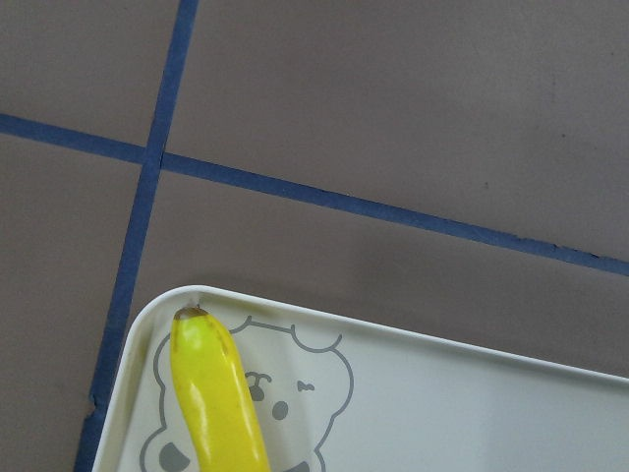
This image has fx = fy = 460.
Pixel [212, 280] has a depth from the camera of 255 mm.
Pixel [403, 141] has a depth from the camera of 287 mm.
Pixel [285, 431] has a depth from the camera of 259 mm.
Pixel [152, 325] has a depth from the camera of 243 mm.
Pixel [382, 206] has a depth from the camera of 282 mm.
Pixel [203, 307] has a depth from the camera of 251 mm.
